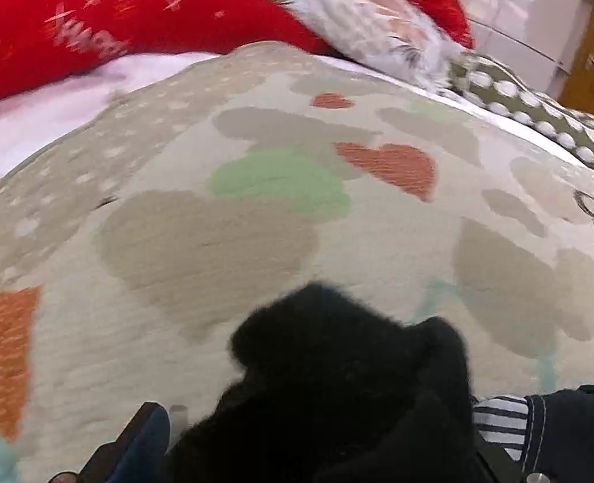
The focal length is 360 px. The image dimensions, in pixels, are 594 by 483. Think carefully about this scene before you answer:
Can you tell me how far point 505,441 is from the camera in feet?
0.29

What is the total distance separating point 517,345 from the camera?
0.16m

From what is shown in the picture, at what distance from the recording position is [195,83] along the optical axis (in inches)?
14.61

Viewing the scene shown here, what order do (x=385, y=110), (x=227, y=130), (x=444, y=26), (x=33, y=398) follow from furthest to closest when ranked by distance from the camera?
(x=444, y=26)
(x=385, y=110)
(x=227, y=130)
(x=33, y=398)

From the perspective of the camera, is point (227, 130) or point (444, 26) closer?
point (227, 130)

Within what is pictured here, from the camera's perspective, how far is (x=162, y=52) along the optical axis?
0.49 m

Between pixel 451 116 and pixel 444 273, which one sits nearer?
pixel 444 273

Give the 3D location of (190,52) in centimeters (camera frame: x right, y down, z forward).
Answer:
(-17.0, -31.8, 51.0)

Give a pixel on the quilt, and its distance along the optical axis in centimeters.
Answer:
(200, 243), 18.7 centimeters

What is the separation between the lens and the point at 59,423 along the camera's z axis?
0.330ft

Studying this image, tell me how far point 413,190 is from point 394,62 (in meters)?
0.40

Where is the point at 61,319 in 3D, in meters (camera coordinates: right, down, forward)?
(-0.110, 0.031, 0.136)

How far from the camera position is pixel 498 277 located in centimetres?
20.4

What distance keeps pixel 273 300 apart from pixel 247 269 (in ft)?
0.09

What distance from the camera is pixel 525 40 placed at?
1458 millimetres

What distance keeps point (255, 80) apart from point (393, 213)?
11.05 inches

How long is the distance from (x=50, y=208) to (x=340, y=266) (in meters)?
0.19

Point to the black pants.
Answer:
(338, 440)

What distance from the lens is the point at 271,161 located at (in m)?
0.27
